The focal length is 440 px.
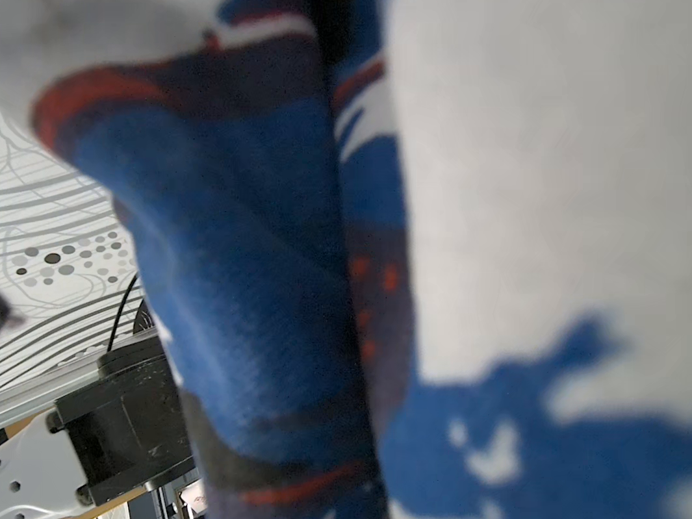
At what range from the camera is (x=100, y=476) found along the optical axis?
26.3cm

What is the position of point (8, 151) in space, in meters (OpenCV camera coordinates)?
(-0.353, -0.103, 0.494)

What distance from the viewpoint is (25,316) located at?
0.605 metres

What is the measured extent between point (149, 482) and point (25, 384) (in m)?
0.527

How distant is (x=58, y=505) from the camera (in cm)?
25.5

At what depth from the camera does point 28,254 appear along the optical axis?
562mm

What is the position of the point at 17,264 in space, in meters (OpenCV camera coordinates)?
(-0.402, 0.009, 0.562)

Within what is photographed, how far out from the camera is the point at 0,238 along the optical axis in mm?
537

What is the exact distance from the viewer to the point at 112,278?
0.634 metres

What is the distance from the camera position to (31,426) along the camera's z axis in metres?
0.266

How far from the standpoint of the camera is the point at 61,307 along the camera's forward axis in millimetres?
624

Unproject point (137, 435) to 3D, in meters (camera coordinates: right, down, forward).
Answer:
(-0.128, 0.102, 0.267)

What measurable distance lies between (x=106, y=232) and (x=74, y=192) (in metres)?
0.062

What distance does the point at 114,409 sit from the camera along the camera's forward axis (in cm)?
26.7

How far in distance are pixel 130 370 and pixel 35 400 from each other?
520 millimetres
